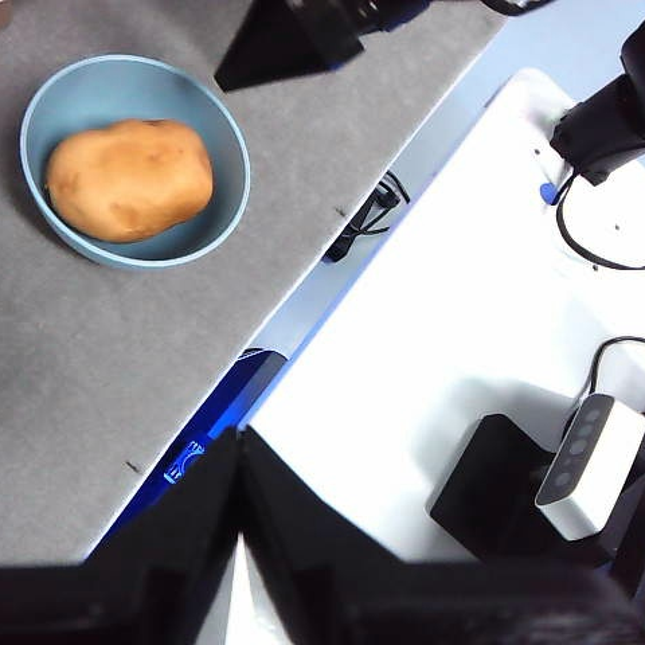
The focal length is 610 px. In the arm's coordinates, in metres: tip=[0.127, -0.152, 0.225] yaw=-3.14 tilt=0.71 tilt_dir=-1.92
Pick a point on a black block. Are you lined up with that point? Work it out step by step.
Black block: pixel (496, 496)
Where the gripper would land, going straight down: (122, 498)
Gap right in the image ≈ 0.240 m
Gap up in the image ≈ 0.003 m
Image right, in the arm's axes = (cos(yaw), sin(yaw)) = (cos(-3.14), sin(-3.14)) = (-1.000, -0.002)
Image up, in the arm's axes = (-sin(yaw), cos(yaw)) = (0.002, -1.000)
Move = gap right * image right + gap up * image up = 0.240 * (-1.000, -0.002) + 0.003 * (0.002, -1.000) = (-0.240, -0.003) m
Goal = tip + move = (0.127, -0.152) + (-0.240, -0.003) = (-0.113, -0.155) m
Distance to move = sqrt((-0.240)^2 + (-0.003)^2) = 0.240 m
Lined up (within 0.02 m)? 0.240 >= 0.02, so no
